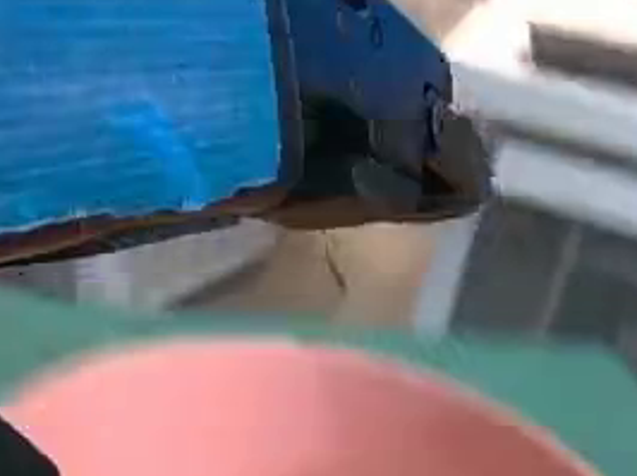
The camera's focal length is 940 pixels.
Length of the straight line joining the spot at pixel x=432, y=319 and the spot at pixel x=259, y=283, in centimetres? 45.1 centimetres
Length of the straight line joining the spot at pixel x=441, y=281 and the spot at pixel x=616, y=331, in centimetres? 31.6 centimetres
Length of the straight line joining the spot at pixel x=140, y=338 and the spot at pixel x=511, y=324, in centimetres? 104.3 centimetres
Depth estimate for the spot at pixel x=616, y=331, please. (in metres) 1.459 metres
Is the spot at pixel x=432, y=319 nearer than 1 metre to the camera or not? No
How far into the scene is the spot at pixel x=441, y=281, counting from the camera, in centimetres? 135.0 centimetres
